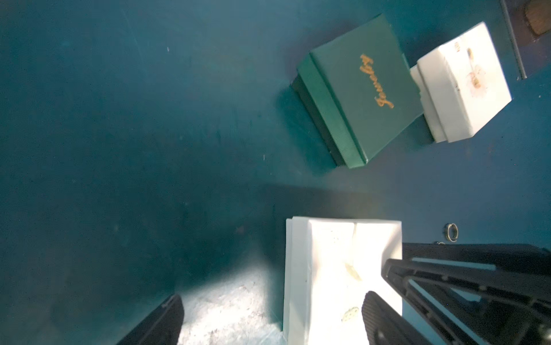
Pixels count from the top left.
[INFO] point (244, 253) observed depth: 5.6 inches
[INFO] camera range to point (339, 270): 5.2 inches
[INFO] camera range to point (296, 114): 6.4 inches
[INFO] point (161, 65) z distance from camera: 5.1 inches
